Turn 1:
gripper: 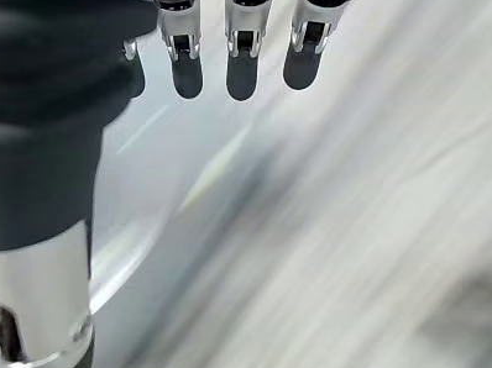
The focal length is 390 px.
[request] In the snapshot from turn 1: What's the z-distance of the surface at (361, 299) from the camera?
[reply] about 0.495 meters
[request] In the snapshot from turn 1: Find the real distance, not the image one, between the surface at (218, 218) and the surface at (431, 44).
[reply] about 0.356 meters
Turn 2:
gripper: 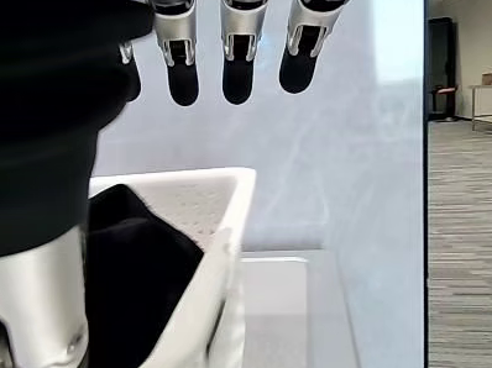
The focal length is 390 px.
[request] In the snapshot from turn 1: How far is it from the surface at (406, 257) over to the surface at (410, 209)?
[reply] about 0.058 meters
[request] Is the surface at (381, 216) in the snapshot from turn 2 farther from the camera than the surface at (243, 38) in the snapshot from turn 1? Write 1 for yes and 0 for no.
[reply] 1
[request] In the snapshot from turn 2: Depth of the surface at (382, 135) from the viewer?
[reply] about 0.487 meters
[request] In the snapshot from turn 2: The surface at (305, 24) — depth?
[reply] about 0.146 meters
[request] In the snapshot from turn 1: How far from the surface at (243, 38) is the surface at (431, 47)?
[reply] about 0.451 meters
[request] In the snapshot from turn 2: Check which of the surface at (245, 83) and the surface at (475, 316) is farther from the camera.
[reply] the surface at (475, 316)
